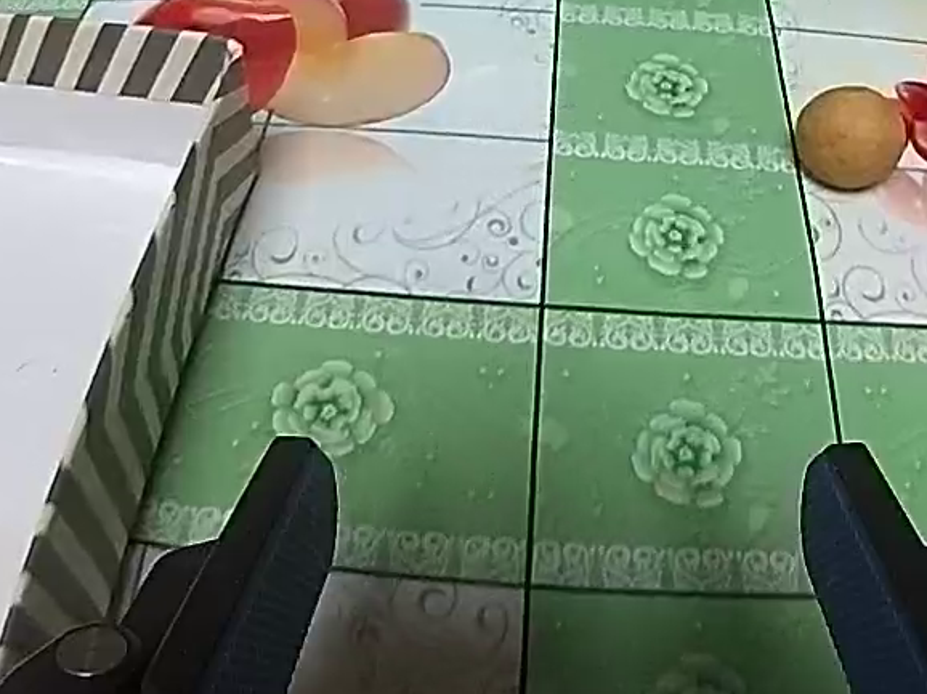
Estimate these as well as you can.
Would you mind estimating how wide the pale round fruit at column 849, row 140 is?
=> 0.026 m
